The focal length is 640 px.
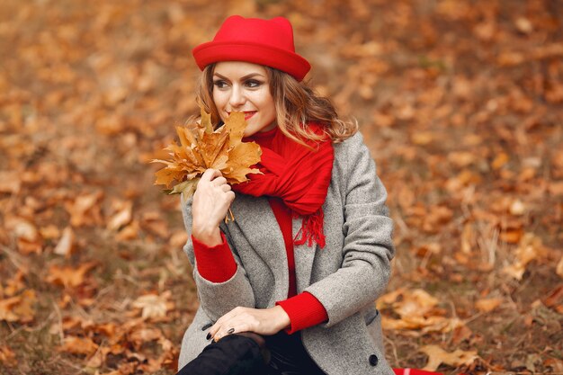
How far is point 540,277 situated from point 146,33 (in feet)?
16.2

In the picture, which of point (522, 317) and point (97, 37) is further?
point (97, 37)

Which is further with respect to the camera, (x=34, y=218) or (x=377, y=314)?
(x=34, y=218)

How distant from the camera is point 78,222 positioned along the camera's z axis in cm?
424

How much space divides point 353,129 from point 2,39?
639 cm

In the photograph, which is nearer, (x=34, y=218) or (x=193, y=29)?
(x=34, y=218)

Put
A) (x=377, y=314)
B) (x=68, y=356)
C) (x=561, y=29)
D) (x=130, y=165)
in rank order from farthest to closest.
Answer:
(x=561, y=29) > (x=130, y=165) > (x=68, y=356) > (x=377, y=314)

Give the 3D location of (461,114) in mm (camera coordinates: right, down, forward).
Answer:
(1520, -614, 5379)

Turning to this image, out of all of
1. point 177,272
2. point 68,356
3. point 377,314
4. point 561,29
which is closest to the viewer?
point 377,314

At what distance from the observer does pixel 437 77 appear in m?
5.83

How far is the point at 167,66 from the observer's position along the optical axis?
6.40 meters

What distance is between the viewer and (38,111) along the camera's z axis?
598 centimetres

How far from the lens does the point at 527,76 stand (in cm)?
568

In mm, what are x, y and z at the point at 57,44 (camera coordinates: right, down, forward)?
(-2515, -1603, 7152)

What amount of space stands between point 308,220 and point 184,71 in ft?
14.3

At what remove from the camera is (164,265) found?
3861 millimetres

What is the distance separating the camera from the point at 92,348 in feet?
9.89

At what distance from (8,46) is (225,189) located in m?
6.22

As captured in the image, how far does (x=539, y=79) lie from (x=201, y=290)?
14.4 feet

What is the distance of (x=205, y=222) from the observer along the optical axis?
2.04 metres

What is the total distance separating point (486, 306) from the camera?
128 inches

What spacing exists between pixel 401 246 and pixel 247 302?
1.87 metres

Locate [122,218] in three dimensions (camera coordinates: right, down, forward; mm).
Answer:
(-1058, 204, 4254)
